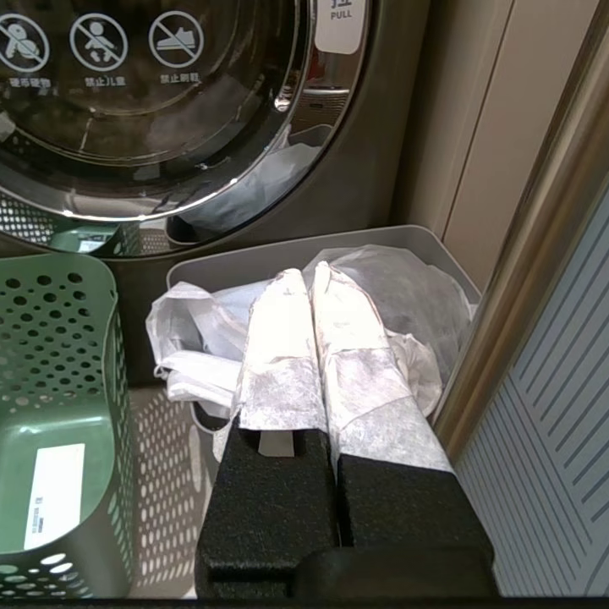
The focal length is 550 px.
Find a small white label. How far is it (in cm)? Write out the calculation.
Location: (53, 517)
Opposite edges: (30, 493), (81, 500)
Size in pixels = √((81 − 30)² + (500 − 493)²) = 51 px
True size ≈ 7.6 cm
Distance = focal length × true size / size in pixels = 550 × 7.6 / 51 = 82.0 cm
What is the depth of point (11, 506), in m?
0.766
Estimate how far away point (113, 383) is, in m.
0.618
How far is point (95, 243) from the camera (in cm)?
67.2
